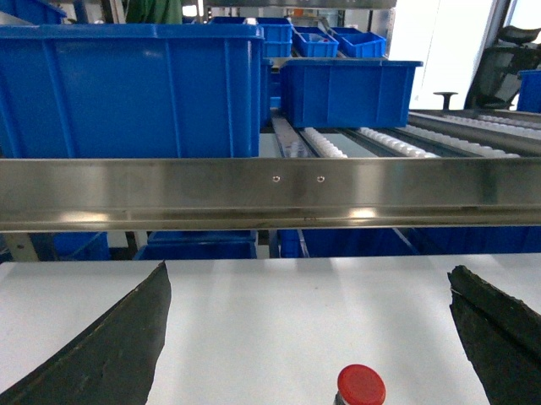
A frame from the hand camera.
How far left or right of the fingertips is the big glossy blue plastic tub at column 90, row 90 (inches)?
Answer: 8.8 inches left or so.
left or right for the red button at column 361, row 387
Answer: Pretty sure it's right.
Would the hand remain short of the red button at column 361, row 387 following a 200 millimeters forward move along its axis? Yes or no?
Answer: no
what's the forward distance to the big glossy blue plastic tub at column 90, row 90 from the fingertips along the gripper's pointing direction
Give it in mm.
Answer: Approx. 336 millimeters.
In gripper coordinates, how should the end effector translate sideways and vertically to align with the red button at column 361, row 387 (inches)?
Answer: Move the gripper 2.2 inches right and 7.2 inches down.
